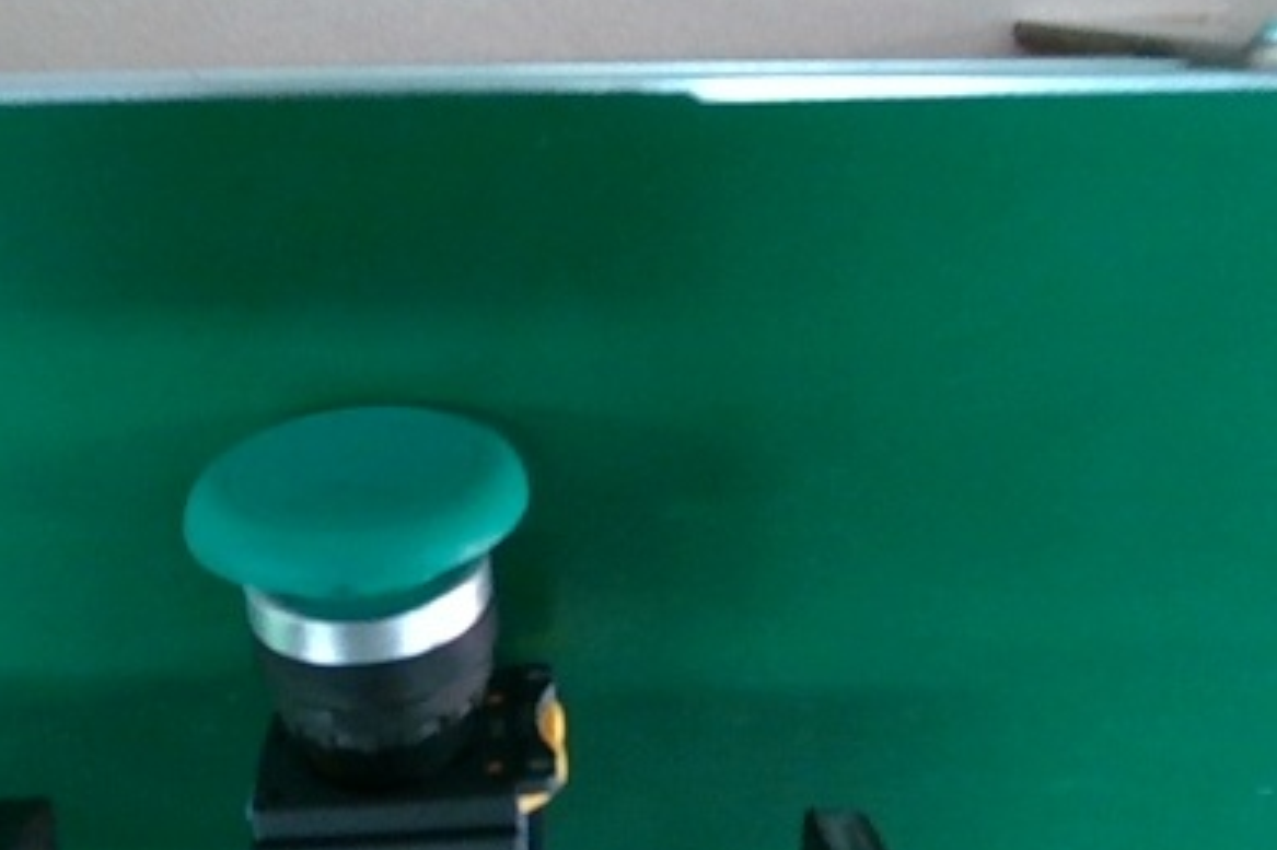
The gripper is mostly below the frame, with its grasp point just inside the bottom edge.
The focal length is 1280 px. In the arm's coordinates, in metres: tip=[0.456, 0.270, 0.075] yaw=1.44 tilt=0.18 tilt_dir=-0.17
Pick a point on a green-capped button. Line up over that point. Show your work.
Green-capped button: pixel (352, 507)
Spot straight below the gripper: (439, 841)
Error right in the picture ~ -0.008 m
Error up in the picture ~ 0.050 m
Picture right, in the arm's axes = (cos(yaw), sin(yaw)) = (cos(1.44), sin(1.44)) = (0.130, 0.991)
Picture up, in the arm's axes = (-sin(yaw), cos(yaw)) = (-0.991, 0.130)
Move = error right * picture right + error up * picture up = -0.008 * (0.130, 0.991) + 0.050 * (-0.991, 0.130) = (-0.051, -0.001) m
Target = tip + move = (0.456, 0.270) + (-0.051, -0.001) = (0.405, 0.269) m
Length of the move = sqrt((-0.051)**2 + (-0.001)**2) = 0.051 m
Lined up before the move (within 0.02 m)? 0.051 >= 0.02, so no
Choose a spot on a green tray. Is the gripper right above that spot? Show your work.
Green tray: pixel (1052, 464)
Spot straight below the gripper: (439, 841)
Error right in the picture ~ 0.078 m
Error up in the picture ~ 0.048 m
Picture right, in the arm's axes = (cos(yaw), sin(yaw)) = (cos(1.44), sin(1.44)) = (0.130, 0.991)
Picture up, in the arm's axes = (-sin(yaw), cos(yaw)) = (-0.991, 0.130)
Move = error right * picture right + error up * picture up = 0.078 * (0.130, 0.991) + 0.048 * (-0.991, 0.130) = (-0.037, 0.084) m
Target = tip + move = (0.456, 0.270) + (-0.037, 0.084) = (0.419, 0.354) m
Length of the move = sqrt((-0.037)**2 + 0.084**2) = 0.092 m
Lined up (within 0.02 m)? 0.092 >= 0.02, so no
